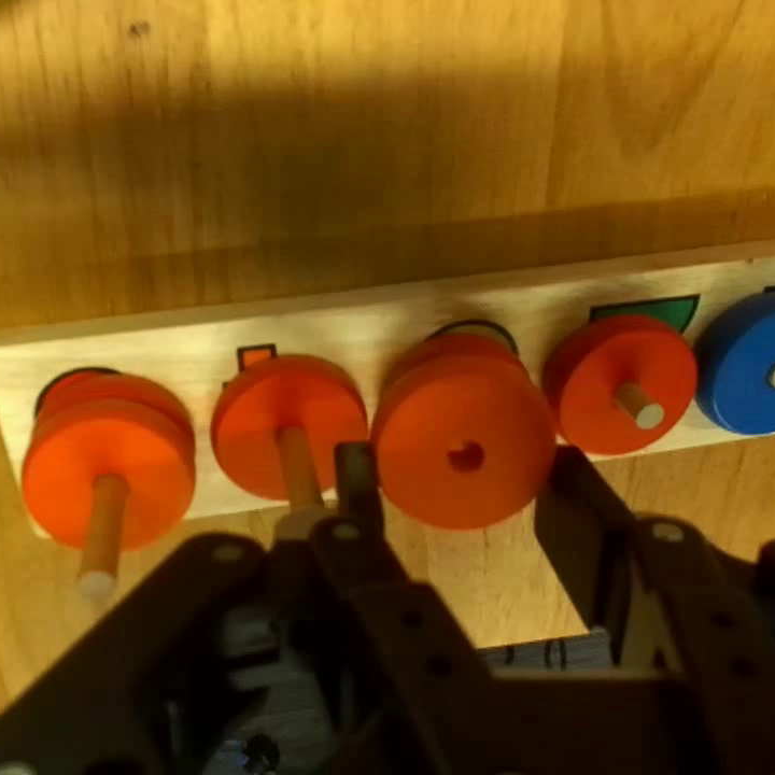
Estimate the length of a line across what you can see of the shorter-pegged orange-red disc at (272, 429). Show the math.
Real size ≈ 3.5 cm
Endpoints: (213, 446), (363, 405)
Apparent size = √((363 − 213)² + (446 − 405)²) = 156 px
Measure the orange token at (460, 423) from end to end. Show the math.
Real size ≈ 4.2 cm
Endpoints: (443, 335), (481, 527)
Apparent size = √((481 − 443)² + (527 − 335)²) = 196 px
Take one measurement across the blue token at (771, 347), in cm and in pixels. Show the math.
Real size ≈ 3.5 cm
Endpoints: (769, 292), (774, 431)
Apparent size = √((774 − 769)² + (431 − 292)²) = 139 px
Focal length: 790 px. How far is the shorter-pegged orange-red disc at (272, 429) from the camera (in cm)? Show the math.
Depth = focal length × real size / apparent size = 790 × 3.5 / 156 = 17.7 cm
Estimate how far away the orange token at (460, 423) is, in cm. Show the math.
Depth = focal length × real size / apparent size = 790 × 4.2 / 196 = 16.9 cm
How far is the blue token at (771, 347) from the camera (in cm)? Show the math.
Depth = focal length × real size / apparent size = 790 × 3.5 / 139 = 19.9 cm
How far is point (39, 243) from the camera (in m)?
0.17
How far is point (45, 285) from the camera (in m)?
0.18
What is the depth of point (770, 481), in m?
0.24
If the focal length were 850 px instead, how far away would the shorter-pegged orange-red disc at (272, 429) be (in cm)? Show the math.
Depth = focal length × real size / apparent size = 850 × 3.5 / 156 = 19.1 cm
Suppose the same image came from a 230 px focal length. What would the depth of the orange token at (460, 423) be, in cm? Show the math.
Depth = focal length × real size / apparent size = 230 × 4.2 / 196 = 4.9 cm
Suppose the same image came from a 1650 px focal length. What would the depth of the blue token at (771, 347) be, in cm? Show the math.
Depth = focal length × real size / apparent size = 1650 × 3.5 / 139 = 41.5 cm
